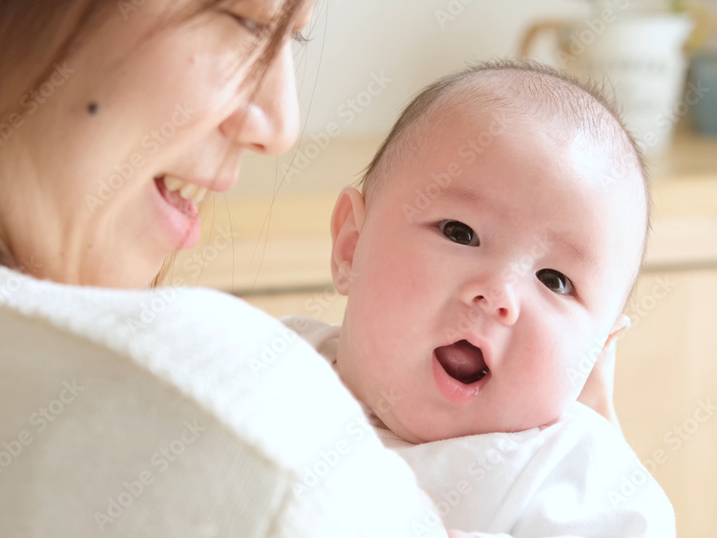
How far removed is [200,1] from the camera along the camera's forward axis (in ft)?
2.19

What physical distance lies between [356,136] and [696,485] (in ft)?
3.70

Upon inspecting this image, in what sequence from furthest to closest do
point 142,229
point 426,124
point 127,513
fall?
point 426,124 → point 142,229 → point 127,513

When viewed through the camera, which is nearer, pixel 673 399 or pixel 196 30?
pixel 196 30

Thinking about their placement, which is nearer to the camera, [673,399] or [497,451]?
[497,451]

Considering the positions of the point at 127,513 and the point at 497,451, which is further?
the point at 497,451

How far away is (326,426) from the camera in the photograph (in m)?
0.50

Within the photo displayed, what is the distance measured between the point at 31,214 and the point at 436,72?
5.52 ft

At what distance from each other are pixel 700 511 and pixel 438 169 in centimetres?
143

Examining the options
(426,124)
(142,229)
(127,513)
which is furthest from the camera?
(426,124)

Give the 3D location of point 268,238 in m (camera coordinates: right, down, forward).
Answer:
(-0.16, -0.05, 1.61)

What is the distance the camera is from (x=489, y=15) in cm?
226

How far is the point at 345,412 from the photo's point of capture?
1.71ft

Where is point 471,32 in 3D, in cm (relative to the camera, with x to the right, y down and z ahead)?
(28, -59, 226)

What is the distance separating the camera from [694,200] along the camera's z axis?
1800mm

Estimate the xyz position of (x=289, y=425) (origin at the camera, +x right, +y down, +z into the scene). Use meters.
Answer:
(-0.04, 0.08, 0.49)

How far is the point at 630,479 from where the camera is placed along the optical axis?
33.4 inches

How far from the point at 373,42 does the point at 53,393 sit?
179 centimetres

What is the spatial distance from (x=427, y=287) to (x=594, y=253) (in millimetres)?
177

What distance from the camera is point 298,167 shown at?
1875 millimetres

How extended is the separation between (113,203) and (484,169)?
0.35 metres

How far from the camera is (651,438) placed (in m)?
1.92

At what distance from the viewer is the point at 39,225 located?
27.2 inches
